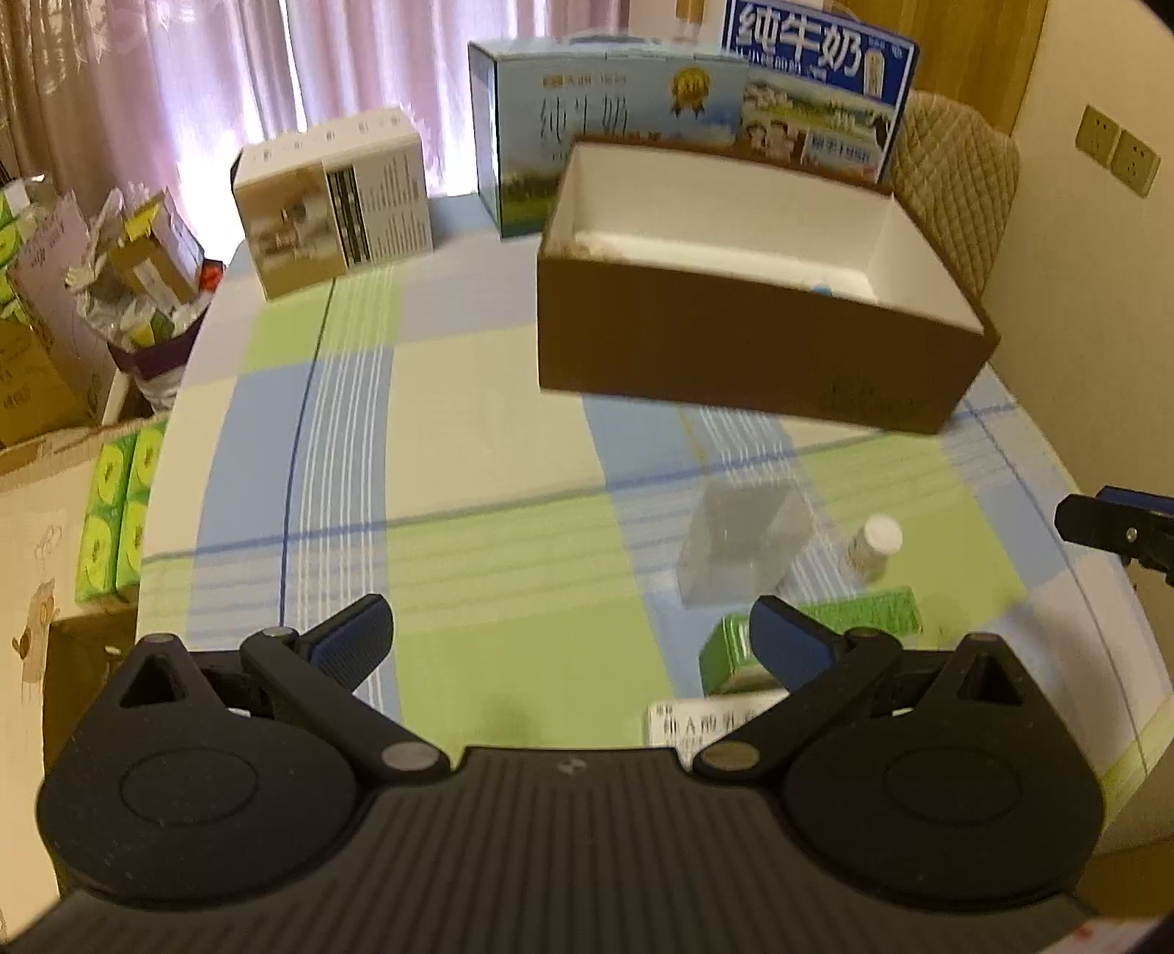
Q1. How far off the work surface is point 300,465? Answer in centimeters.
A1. Its height is 0.0 cm.

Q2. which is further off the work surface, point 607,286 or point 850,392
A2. It's point 607,286.

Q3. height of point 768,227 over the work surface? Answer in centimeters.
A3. It's 3.8 cm up.

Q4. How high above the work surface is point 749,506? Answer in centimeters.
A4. Its height is 8.1 cm.

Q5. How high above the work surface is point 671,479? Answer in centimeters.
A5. It's 0.0 cm up.

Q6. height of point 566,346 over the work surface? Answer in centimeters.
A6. It's 4.7 cm up.

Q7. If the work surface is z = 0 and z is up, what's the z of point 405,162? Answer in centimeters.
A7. Its height is 11.1 cm.

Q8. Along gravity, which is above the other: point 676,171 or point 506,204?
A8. Point 676,171 is higher.

